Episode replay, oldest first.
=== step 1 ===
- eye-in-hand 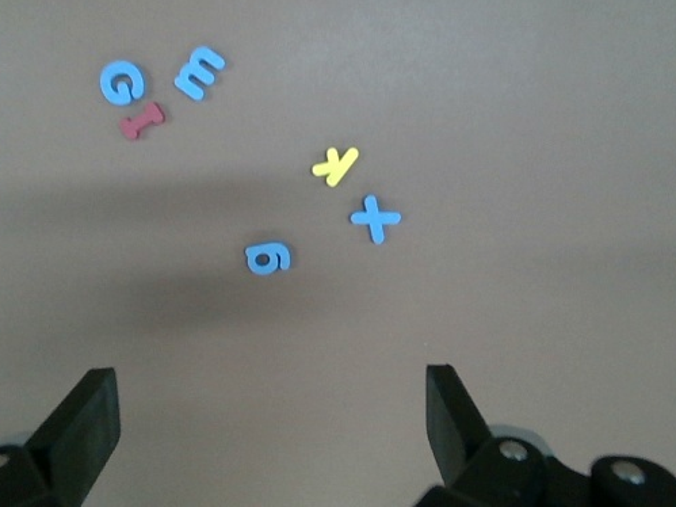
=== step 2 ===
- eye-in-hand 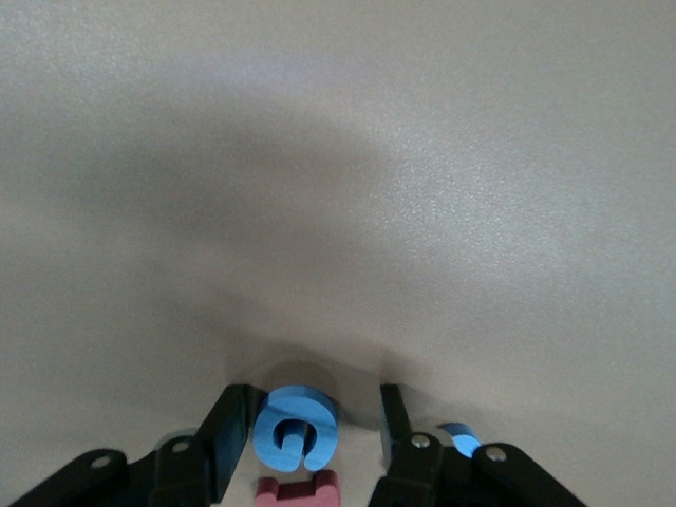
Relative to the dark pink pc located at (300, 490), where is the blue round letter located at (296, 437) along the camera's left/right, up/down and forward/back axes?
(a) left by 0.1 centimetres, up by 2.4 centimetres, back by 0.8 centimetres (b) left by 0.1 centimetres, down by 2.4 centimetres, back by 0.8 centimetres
a
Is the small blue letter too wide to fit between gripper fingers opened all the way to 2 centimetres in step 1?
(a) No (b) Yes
b
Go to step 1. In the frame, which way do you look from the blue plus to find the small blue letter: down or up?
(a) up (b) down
a
